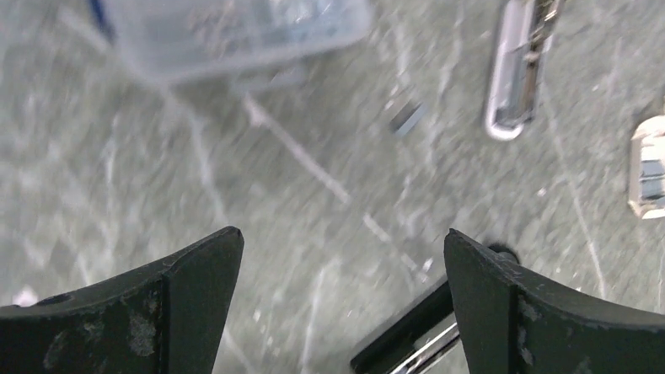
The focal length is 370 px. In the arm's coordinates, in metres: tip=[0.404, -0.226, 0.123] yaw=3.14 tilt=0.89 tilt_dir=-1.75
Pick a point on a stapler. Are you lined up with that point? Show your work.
Stapler: pixel (532, 10)
Where the gripper would land, going straight down: (315, 214)
Gap right in the image ≈ 0.144 m
Gap up in the image ≈ 0.142 m
Image right, in the arm's axes = (cos(yaw), sin(yaw)) = (cos(3.14), sin(3.14)) = (-1.000, 0.002)
Image up, in the arm's axes = (-sin(yaw), cos(yaw)) = (-0.002, -1.000)
Move = gap right * image right + gap up * image up = 0.144 * (-1.000, 0.002) + 0.142 * (-0.002, -1.000) = (-0.144, -0.142) m
New position = tip + move = (0.404, -0.226) + (-0.144, -0.142) = (0.260, -0.368) m
Distance to move = sqrt((-0.144)^2 + (-0.142)^2) = 0.202 m
Lined up (within 0.02 m)? 0.202 >= 0.02, so no
